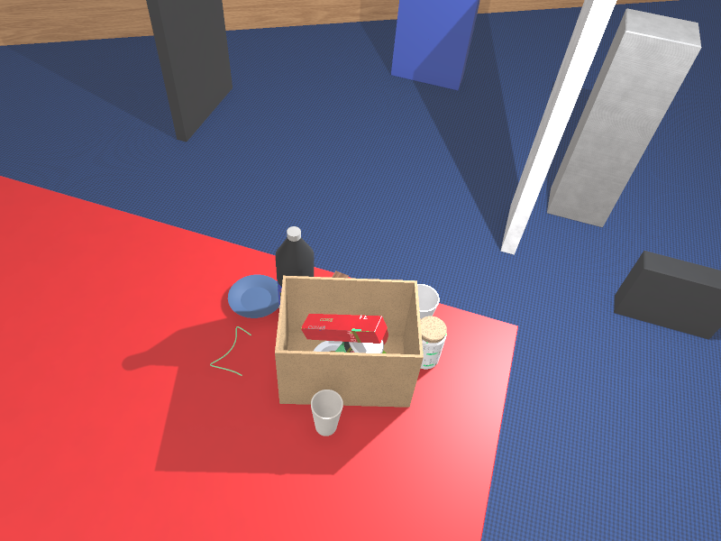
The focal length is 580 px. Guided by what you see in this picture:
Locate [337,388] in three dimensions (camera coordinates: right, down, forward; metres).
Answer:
(-0.051, 0.259, 1.272)

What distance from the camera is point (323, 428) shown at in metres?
1.248

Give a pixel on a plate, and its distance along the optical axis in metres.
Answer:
(254, 296), 1.515 metres

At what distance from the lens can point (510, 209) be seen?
2.733m

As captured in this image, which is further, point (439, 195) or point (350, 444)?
point (439, 195)

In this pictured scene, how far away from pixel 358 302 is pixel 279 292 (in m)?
0.189

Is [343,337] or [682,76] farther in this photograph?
[682,76]

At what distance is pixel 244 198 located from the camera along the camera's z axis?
2.724 m

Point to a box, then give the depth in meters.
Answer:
(344, 327), 1.235 meters

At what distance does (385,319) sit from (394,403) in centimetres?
20.3

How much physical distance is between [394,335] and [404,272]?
41.28 inches

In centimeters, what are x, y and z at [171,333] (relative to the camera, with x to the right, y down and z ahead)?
(-46.7, 15.5, 143.1)

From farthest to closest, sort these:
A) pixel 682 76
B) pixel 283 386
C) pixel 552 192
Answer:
1. pixel 552 192
2. pixel 682 76
3. pixel 283 386

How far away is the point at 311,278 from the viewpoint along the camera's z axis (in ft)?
4.227

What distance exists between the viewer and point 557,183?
2.716m

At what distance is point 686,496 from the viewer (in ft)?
6.377

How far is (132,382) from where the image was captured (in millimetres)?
1339

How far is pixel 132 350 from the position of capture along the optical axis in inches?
54.86

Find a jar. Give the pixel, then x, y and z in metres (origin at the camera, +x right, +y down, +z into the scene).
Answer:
(432, 340), at (0.162, 0.158, 1.312)

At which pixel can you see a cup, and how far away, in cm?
[326, 408], 128.6 cm

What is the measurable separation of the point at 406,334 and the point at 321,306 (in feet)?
0.720
